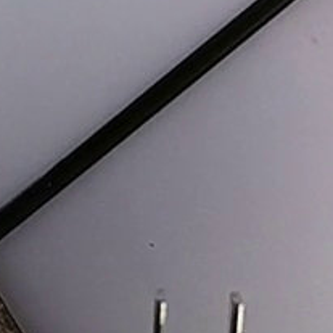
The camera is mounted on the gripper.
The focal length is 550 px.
The distance between the lens and point (25, 204) is 877 mm.
Comparing point (36, 277) and point (288, 332), the smaller distance from the camera belongs to point (288, 332).
The actual distance between point (25, 204) and point (266, 296) is close to 406 mm.
Measured in 3D, the distance from point (84, 203) to point (36, 277) is 148 mm.
